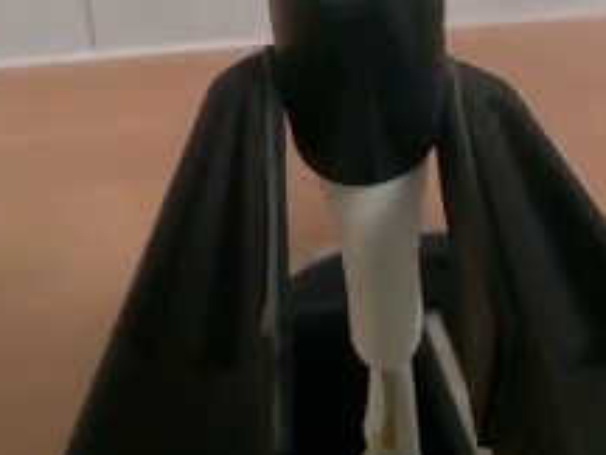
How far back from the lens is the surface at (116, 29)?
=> 704 mm or so.
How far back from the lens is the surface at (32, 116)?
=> 626 mm or so.
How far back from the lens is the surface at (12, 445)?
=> 436 mm or so.
